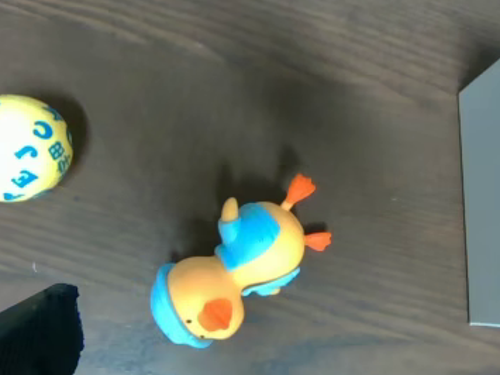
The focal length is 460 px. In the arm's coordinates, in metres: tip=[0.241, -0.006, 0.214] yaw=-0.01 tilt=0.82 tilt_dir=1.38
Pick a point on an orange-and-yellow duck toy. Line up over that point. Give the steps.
Orange-and-yellow duck toy: pixel (202, 284)
Going straight down, the gripper lands at: (232, 313)
Error right in the picture ≈ -0.018 m
Error up in the picture ≈ 0.016 m
Picture right, in the arm's axes = (cos(yaw), sin(yaw)) = (cos(-0.01), sin(-0.01)) = (1.000, -0.010)
Picture up, in the arm's axes = (-sin(yaw), cos(yaw)) = (0.010, 1.000)
Move = error right × picture right + error up × picture up = -0.018 × (1.000, -0.010) + 0.016 × (0.010, 1.000) = (-0.018, 0.016) m
Target = tip + move = (0.241, -0.006) + (-0.018, 0.016) = (0.223, 0.010) m
Distance to move = √((-0.018)² + 0.016²) = 0.024 m
Lined up already (within 0.02 m)? 0.024 ≥ 0.02, so no
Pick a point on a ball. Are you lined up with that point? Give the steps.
Ball: pixel (9, 145)
Going straight down, the gripper lands at: (232, 313)
Error right in the picture ≈ -0.130 m
Error up in the picture ≈ 0.086 m
Picture right, in the arm's axes = (cos(yaw), sin(yaw)) = (cos(-0.01), sin(-0.01)) = (1.000, -0.010)
Picture up, in the arm's axes = (-sin(yaw), cos(yaw)) = (0.010, 1.000)
Move = error right × picture right + error up × picture up = -0.130 × (1.000, -0.010) + 0.086 × (0.010, 1.000) = (-0.129, 0.087) m
Target = tip + move = (0.241, -0.006) + (-0.129, 0.087) = (0.112, 0.081) m
Distance to move = √((-0.129)² + 0.087²) = 0.156 m
Lined up (within 0.02 m)? 0.156 ≥ 0.02, so no
